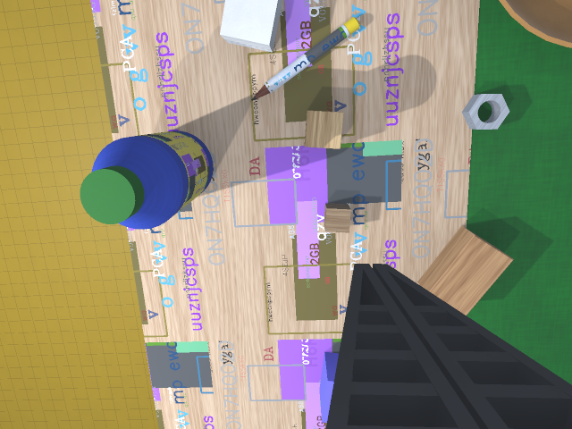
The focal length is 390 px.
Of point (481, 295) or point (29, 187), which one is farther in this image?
point (29, 187)

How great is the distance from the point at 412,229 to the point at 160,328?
0.809 ft

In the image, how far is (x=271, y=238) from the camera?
0.343 metres

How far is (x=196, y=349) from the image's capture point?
37.2 cm

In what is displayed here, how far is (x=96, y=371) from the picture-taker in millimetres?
1101

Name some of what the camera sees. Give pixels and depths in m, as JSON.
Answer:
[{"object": "block", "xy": [323, 129], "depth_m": 0.292}, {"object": "nut", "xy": [496, 113], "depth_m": 0.304}, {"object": "bottle", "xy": [147, 179], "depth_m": 0.222}, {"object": "pen", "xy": [308, 57], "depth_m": 0.297}]

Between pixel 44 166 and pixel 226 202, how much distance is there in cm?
83.9

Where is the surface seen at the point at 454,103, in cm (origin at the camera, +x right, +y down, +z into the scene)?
(13.1, -8.6, 31.1)

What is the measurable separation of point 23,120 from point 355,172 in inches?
37.03

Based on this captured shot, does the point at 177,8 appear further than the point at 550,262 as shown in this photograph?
No

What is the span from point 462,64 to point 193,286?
0.287 m

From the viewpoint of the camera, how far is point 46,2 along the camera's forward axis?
2.844 ft

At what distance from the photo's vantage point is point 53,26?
34.60 inches

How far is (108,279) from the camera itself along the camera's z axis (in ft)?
3.377

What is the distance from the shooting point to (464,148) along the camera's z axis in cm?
31.9

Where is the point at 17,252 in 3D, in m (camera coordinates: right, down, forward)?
(-0.711, 0.101, 1.019)

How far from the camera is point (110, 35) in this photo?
0.306 meters

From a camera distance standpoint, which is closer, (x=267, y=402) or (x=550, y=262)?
(x=550, y=262)
